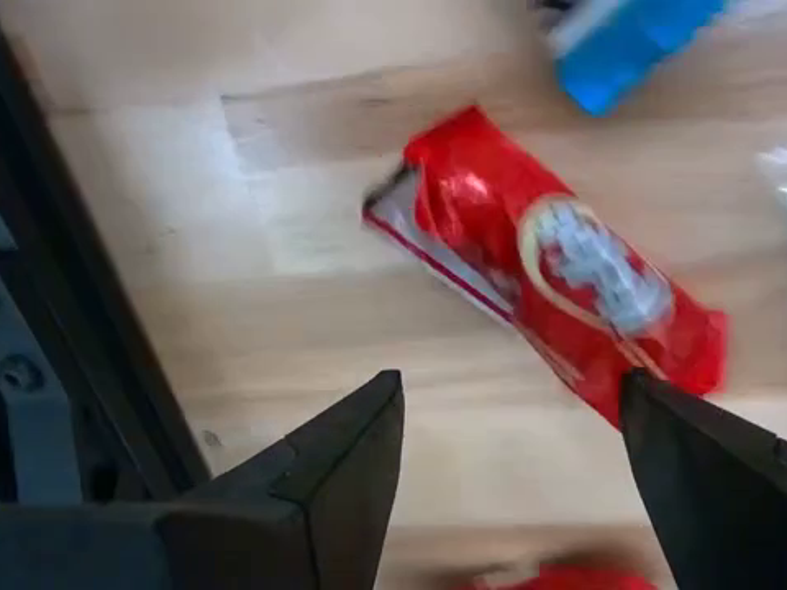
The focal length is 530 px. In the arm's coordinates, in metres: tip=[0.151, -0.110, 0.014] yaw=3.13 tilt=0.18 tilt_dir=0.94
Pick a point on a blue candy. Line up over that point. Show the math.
Blue candy: pixel (641, 33)
Where the gripper would land: (517, 321)
Offset right in the image: about 0.019 m
Offset up in the image: about 0.066 m
Image right, in the arm's axes = (cos(yaw), sin(yaw)) = (cos(3.13), sin(3.13)) = (-1.000, 0.012)
Image up, in the arm's axes = (-sin(yaw), cos(yaw)) = (-0.012, -1.000)
Move = offset right * image right + offset up * image up = 0.019 * (-1.000, 0.012) + 0.066 * (-0.012, -1.000) = (-0.020, -0.066) m
New position = tip + move = (0.151, -0.110) + (-0.020, -0.066) = (0.131, -0.176) m
Distance to move = sqrt((-0.020)^2 + (-0.066)^2) = 0.069 m
Lined up before the move (within 0.02 m)? 0.069 >= 0.02, so no
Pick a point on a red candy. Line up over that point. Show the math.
Red candy: pixel (551, 269)
Where the gripper would land: (517, 321)
Offset right in the image: about 0.006 m
Offset up in the image: about 0.025 m
Image right, in the arm's axes = (cos(yaw), sin(yaw)) = (cos(3.13), sin(3.13)) = (-1.000, 0.012)
Image up, in the arm's axes = (-sin(yaw), cos(yaw)) = (-0.012, -1.000)
Move = offset right * image right + offset up * image up = 0.006 * (-1.000, 0.012) + 0.025 * (-0.012, -1.000) = (-0.006, -0.025) m
New position = tip + move = (0.151, -0.110) + (-0.006, -0.025) = (0.145, -0.135) m
Distance to move = sqrt((-0.006)^2 + (-0.025)^2) = 0.026 m
Lined up before the move (within 0.02 m)? 0.026 >= 0.02, so no
